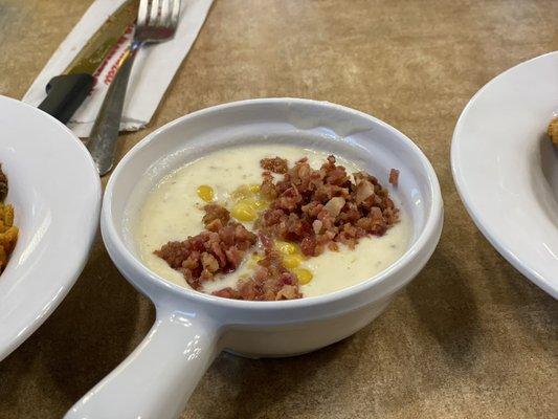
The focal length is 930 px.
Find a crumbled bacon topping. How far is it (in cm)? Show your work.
Pixel: (285, 219)
Endpoints: (180, 271), (398, 177)
Apparent span = √((398 − 180)² + (271 − 177)²) = 237 px
True span ≈ 8.5 cm
Depth = focal length × true span ÷ apparent span = 930 × 8.5 ÷ 237 = 33.4 cm
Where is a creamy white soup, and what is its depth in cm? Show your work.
Pixel: (223, 179)
Endpoints: (146, 198), (405, 248)
Apparent span = √((405 − 146)² + (248 − 198)²) = 264 px
True span ≈ 9.7 cm
Depth = focal length × true span ÷ apparent span = 930 × 9.7 ÷ 264 = 34.2 cm
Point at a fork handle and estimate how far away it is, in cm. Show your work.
Pixel: (110, 117)
Endpoints: (99, 174), (130, 49)
Apparent span = √((130 − 99)² + (174 − 49)²) = 129 px
True span ≈ 6.1 cm
Depth = focal length × true span ÷ apparent span = 930 × 6.1 ÷ 129 = 44.0 cm
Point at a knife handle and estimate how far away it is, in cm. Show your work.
Pixel: (66, 94)
Endpoints: (46, 112), (90, 74)
Apparent span = √((90 − 46)² + (112 − 74)²) = 58 px
True span ≈ 2.9 cm
Depth = focal length × true span ÷ apparent span = 930 × 2.9 ÷ 58 = 46.5 cm
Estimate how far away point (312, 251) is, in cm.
32.4
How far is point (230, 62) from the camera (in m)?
0.523
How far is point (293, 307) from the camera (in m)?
0.285
